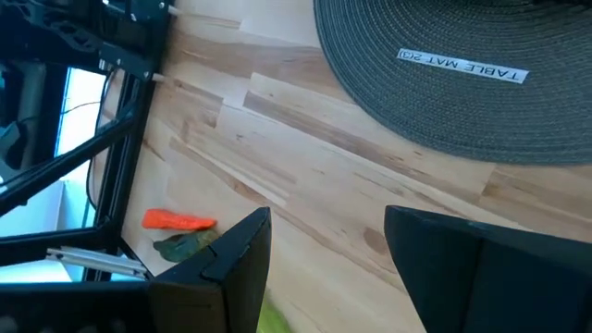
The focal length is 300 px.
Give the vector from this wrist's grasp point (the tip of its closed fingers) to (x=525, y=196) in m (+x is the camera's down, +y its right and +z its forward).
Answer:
(0.002, 0.149, 0.102)

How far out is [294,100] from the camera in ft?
1.091

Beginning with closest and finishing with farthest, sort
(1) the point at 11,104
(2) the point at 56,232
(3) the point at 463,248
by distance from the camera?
(3) the point at 463,248, (2) the point at 56,232, (1) the point at 11,104

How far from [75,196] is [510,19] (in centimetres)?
81.8

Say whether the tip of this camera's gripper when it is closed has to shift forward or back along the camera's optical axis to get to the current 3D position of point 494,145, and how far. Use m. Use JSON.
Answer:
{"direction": "forward", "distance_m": 0.114}

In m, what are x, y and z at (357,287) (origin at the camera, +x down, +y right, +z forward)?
(0.113, 0.052, 0.283)

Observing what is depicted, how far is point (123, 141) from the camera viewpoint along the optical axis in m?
0.519

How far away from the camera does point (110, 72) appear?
23.58 inches

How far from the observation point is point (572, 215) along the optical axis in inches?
7.76

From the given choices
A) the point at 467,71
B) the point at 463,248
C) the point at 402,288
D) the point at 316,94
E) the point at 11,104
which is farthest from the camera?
the point at 11,104

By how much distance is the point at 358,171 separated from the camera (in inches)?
11.28

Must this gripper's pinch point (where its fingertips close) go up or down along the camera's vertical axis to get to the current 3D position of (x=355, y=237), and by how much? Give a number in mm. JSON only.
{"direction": "down", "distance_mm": 48}

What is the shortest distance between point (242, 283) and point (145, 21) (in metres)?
0.524

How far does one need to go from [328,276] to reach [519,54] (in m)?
0.247

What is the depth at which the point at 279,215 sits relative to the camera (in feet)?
1.115

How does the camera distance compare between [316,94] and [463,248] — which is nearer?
[463,248]

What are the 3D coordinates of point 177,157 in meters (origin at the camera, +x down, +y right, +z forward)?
(-0.016, -0.193, 0.461)

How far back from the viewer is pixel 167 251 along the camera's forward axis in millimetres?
419

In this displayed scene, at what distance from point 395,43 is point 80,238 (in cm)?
57.0

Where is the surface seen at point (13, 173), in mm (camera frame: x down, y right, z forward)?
(14, -709, 728)

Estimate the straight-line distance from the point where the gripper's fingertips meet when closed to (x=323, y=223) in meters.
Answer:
0.202

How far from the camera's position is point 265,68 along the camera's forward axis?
36.0 cm

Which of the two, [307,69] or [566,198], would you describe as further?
[307,69]

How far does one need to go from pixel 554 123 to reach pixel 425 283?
197mm

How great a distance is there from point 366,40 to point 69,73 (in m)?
0.777

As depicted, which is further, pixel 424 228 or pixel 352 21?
pixel 352 21

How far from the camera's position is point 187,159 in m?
0.445
